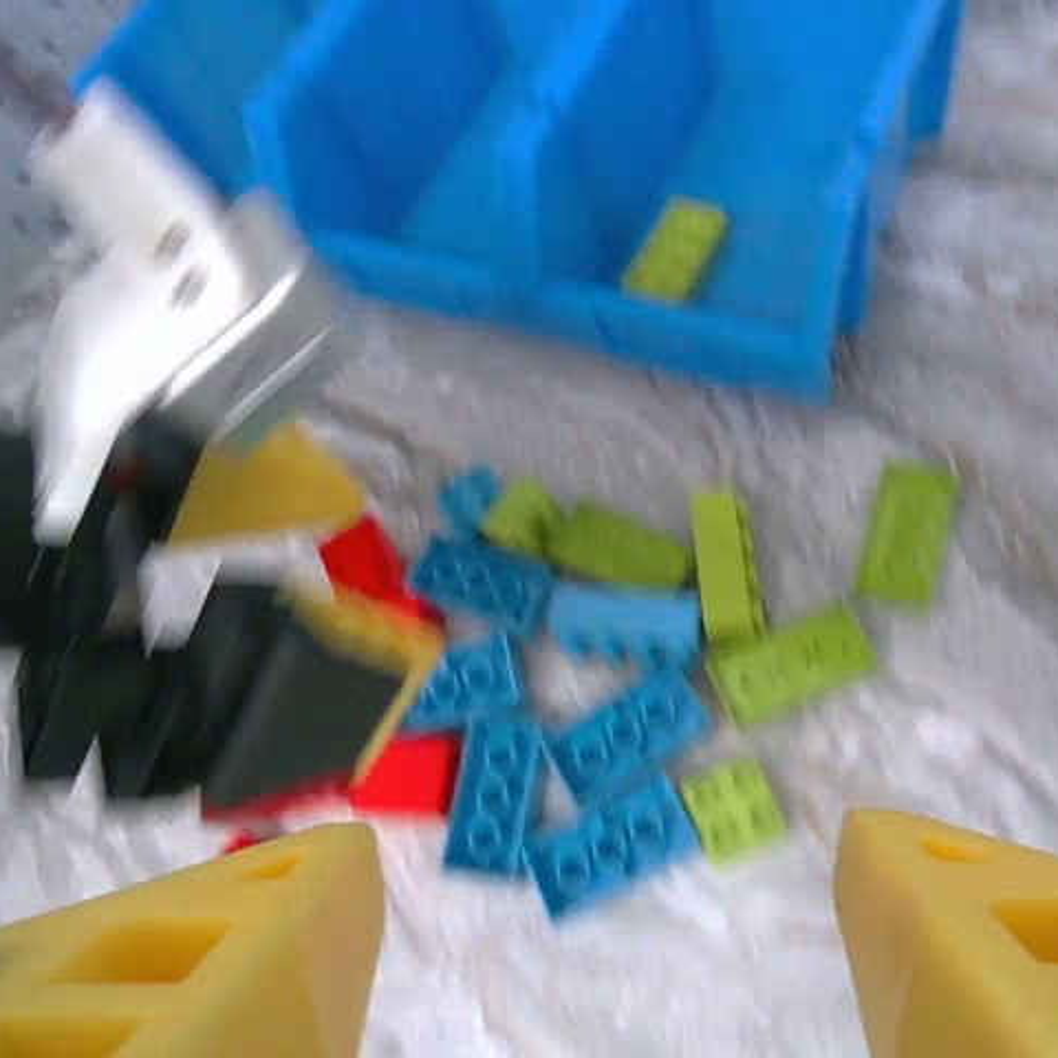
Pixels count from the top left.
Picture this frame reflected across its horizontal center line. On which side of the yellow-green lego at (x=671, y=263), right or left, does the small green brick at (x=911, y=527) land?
Right.
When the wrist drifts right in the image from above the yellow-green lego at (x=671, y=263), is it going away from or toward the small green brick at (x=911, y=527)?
Toward.
